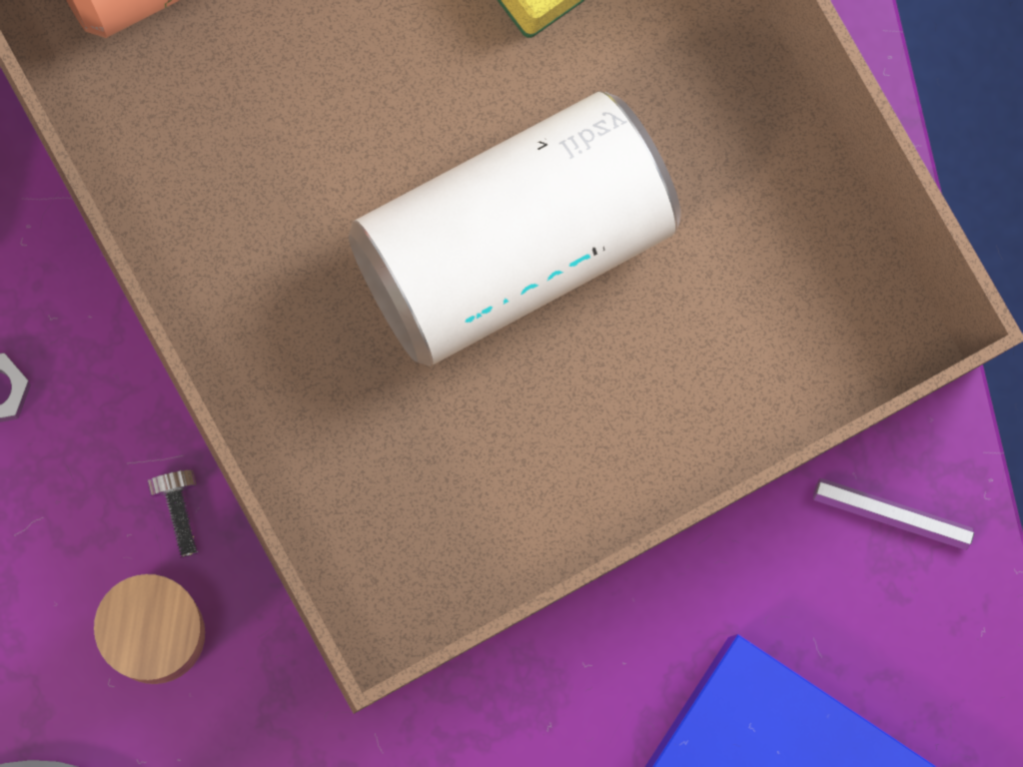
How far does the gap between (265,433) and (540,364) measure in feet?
0.386

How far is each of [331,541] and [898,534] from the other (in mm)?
236

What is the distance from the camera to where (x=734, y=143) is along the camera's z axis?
3.835ft

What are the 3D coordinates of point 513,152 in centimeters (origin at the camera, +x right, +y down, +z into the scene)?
(0.1, -9.2, 110.4)

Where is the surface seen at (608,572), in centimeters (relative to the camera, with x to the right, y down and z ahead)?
(4.0, 7.8, 114.3)

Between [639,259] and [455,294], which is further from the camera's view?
[639,259]

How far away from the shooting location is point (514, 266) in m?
1.092

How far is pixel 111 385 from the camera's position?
1138 millimetres

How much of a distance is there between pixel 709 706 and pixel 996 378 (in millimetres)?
765

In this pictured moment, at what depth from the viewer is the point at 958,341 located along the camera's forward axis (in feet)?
3.802

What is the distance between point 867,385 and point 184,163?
0.983 ft

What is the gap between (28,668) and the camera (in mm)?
1120

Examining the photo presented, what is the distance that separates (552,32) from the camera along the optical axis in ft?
3.837

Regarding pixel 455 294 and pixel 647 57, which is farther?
pixel 647 57

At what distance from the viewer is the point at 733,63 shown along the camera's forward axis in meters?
1.174

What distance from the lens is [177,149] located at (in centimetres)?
115.1
